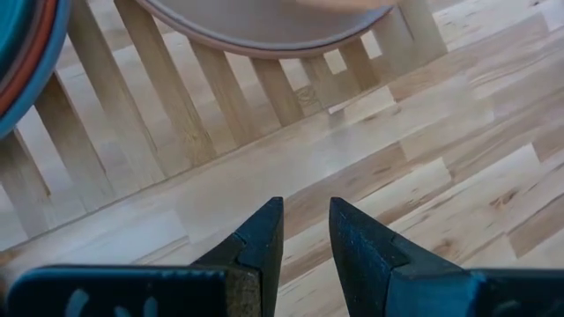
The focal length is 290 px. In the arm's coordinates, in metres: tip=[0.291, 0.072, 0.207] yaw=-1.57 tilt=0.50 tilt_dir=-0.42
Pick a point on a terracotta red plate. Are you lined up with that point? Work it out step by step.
Terracotta red plate: pixel (26, 73)
Spot straight below the gripper: (252, 198)
Offset right in the image: about -0.107 m
Offset up in the image: about 0.053 m
Image right, in the arm's axes = (cos(yaw), sin(yaw)) = (cos(-1.57), sin(-1.57)) = (0.001, -1.000)
Image up, in the arm's axes = (-sin(yaw), cos(yaw)) = (1.000, 0.001)
Move = offset right * image right + offset up * image up = -0.107 * (0.001, -1.000) + 0.053 * (1.000, 0.001) = (0.053, 0.107) m
New position = tip + move = (0.291, 0.072) + (0.053, 0.107) = (0.344, 0.179) m
Length of the move = sqrt(0.053^2 + 0.107^2) = 0.119 m
Lined up (within 0.02 m)? 0.119 >= 0.02, so no
